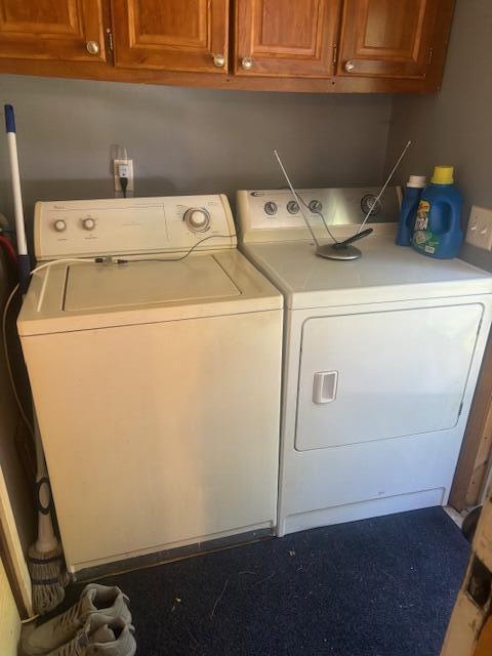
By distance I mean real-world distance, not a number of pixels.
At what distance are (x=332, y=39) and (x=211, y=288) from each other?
36.1 inches

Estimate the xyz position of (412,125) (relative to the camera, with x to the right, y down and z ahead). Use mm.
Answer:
(657, -799, 1971)

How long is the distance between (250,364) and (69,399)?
0.50 metres

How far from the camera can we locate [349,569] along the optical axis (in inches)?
65.0

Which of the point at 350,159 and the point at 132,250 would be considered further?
the point at 350,159

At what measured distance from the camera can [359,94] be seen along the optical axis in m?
2.06

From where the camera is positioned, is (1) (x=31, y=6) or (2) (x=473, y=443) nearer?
(1) (x=31, y=6)

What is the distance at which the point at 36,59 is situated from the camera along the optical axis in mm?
1420

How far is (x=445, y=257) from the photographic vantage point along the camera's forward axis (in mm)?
1719

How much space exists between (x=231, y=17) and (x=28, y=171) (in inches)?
35.0

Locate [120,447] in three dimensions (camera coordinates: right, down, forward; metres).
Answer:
(-0.36, 0.34, 1.43)

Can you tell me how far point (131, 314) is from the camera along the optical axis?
1292 millimetres

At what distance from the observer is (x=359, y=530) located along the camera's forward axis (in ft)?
5.91

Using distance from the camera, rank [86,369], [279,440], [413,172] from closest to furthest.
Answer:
1. [86,369]
2. [279,440]
3. [413,172]

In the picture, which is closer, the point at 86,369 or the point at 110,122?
the point at 86,369

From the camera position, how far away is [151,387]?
138cm

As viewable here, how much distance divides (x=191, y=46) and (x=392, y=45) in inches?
26.9

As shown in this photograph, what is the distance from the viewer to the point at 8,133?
137 centimetres

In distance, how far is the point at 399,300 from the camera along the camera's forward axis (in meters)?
1.48

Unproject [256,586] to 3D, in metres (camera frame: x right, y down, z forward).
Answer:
(0.03, 0.82, 1.59)

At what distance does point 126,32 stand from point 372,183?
122cm

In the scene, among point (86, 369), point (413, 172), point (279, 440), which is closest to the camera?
point (86, 369)

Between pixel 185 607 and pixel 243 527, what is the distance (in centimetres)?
31
